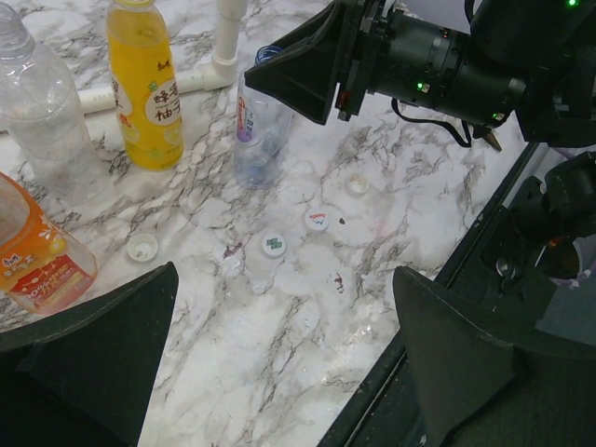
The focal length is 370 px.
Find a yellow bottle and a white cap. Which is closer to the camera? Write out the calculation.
Yellow bottle: at (142, 64), depth ≈ 30.1 cm
White cap: at (142, 247), depth ≈ 40.0 cm
Compare the depths: 30.1 < 40.0
Closer: yellow bottle
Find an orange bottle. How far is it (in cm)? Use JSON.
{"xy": [48, 269], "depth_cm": 26.5}
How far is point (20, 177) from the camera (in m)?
0.40
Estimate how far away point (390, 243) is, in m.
0.48
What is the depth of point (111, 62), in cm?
30.9
